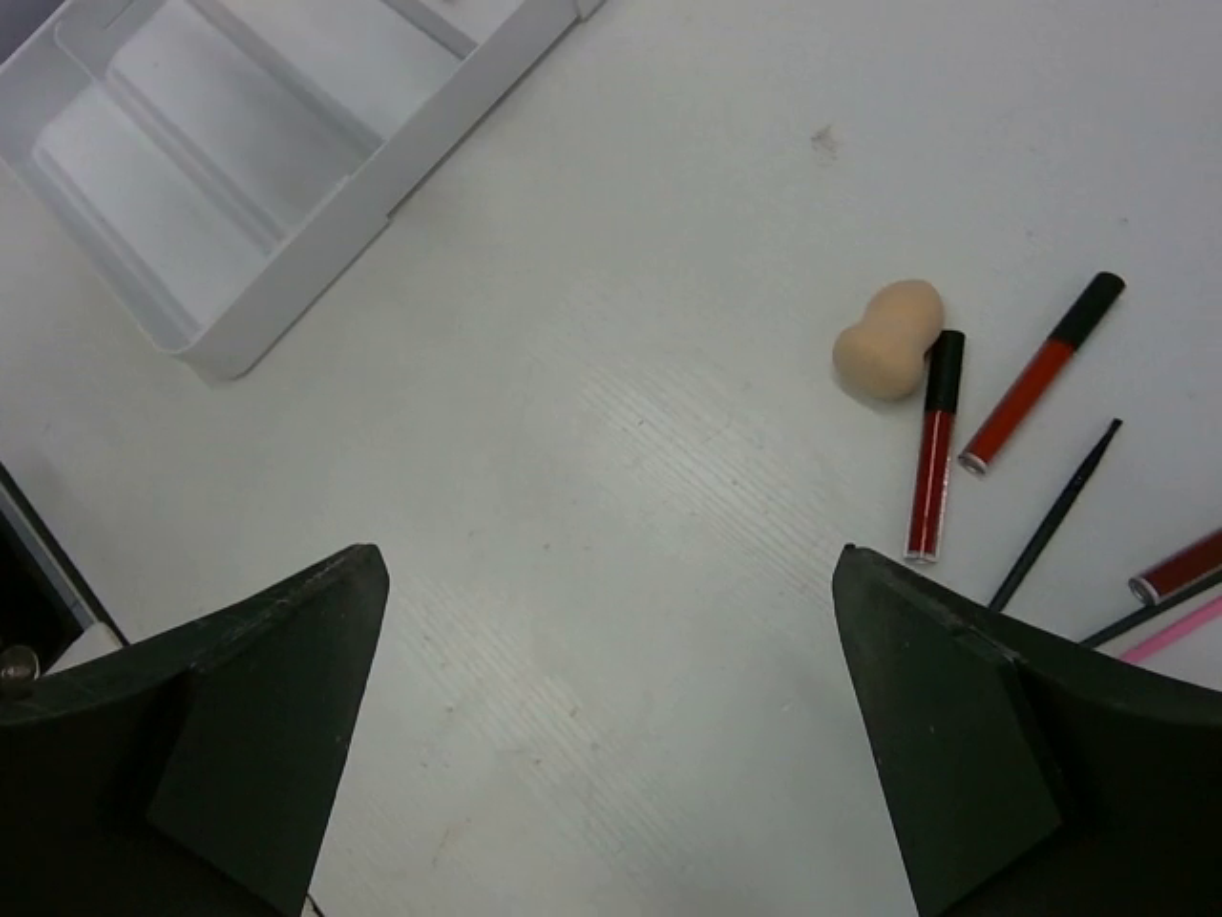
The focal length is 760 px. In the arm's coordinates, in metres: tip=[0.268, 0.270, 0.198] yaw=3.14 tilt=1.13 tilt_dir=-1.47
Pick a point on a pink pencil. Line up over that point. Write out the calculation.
Pink pencil: pixel (1207, 612)
Spot straight below the gripper: (705, 614)
Offset right in the image ≈ 0.195 m
Offset up in the image ≈ -0.004 m
Image right, in the arm's axes = (cos(yaw), sin(yaw)) = (cos(3.14), sin(3.14)) = (-1.000, 0.002)
Image up, in the arm's axes = (-sin(yaw), cos(yaw)) = (-0.002, -1.000)
Move = offset right * image right + offset up * image up = 0.195 * (-1.000, 0.002) + (-0.004) * (-0.002, -1.000) = (-0.195, 0.004) m
Target = tip + move = (0.268, 0.270) + (-0.195, 0.004) = (0.073, 0.274) m
Length of the move = sqrt((-0.195)^2 + 0.004^2) = 0.195 m
Lined up to begin with (within 0.02 m)? 0.195 >= 0.02, so no
